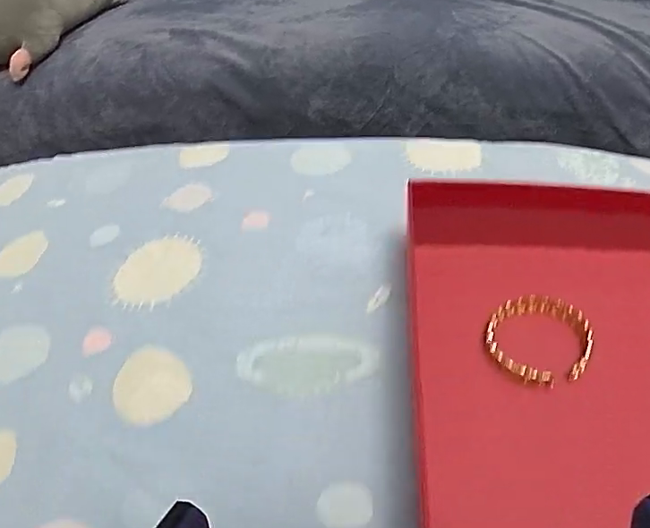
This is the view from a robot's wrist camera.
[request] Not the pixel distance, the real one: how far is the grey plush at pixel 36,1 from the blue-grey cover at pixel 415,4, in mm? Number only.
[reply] 705
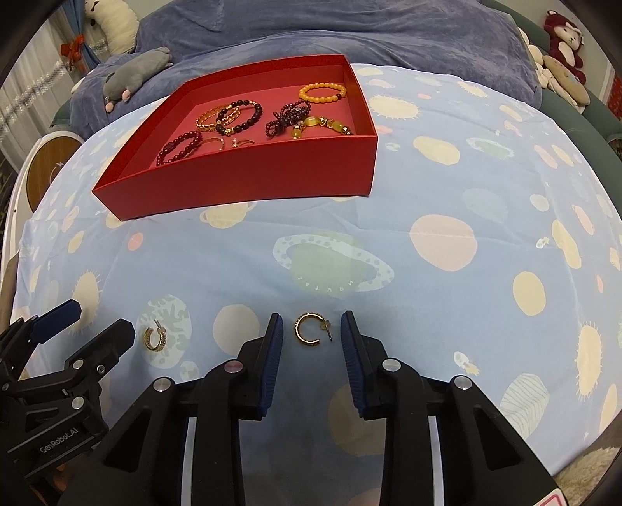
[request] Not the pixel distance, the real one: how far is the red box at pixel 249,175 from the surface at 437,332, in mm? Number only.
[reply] 150
